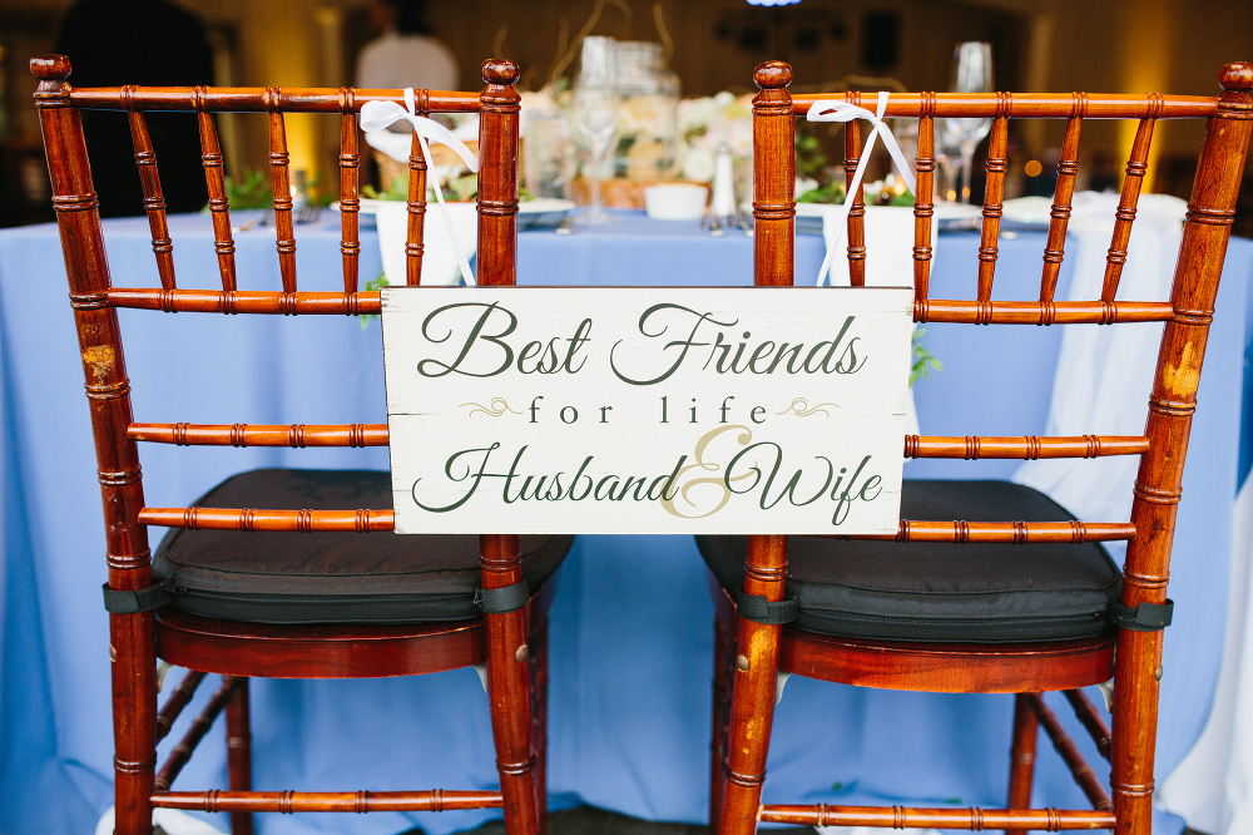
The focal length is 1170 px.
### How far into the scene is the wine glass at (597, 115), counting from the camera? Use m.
It's roughly 1.548 m from the lens.

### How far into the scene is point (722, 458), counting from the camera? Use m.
It's roughly 0.959 m from the lens.

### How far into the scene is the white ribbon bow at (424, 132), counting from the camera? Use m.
It's roughly 0.950 m from the lens.

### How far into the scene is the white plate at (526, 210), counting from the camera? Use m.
It's roughly 1.398 m from the lens.

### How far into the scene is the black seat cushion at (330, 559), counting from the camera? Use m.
It's roughly 1.120 m from the lens.

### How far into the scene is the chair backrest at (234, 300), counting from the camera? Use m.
It's roughly 0.988 m from the lens.

